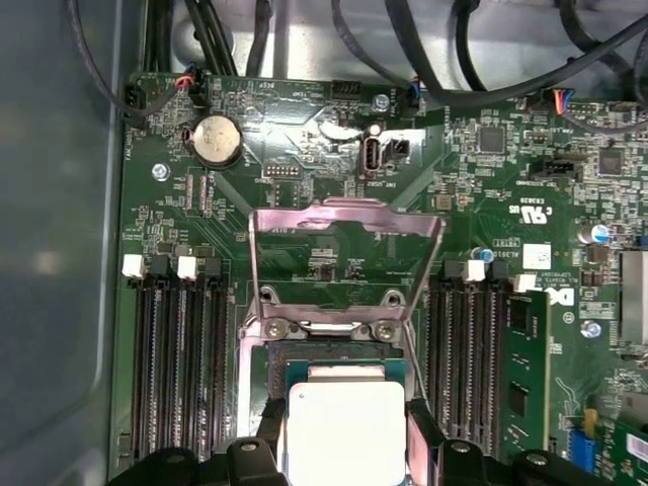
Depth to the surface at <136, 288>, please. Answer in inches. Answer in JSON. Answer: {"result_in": 6.3}
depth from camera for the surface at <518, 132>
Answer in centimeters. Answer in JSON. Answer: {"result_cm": 18.4}
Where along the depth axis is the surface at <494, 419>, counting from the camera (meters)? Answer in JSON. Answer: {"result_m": 0.175}
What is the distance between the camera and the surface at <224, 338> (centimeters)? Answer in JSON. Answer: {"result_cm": 16.9}
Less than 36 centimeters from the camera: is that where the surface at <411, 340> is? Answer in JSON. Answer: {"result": true}
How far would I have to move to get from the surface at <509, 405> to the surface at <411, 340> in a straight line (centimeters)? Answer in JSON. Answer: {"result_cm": 4.8}
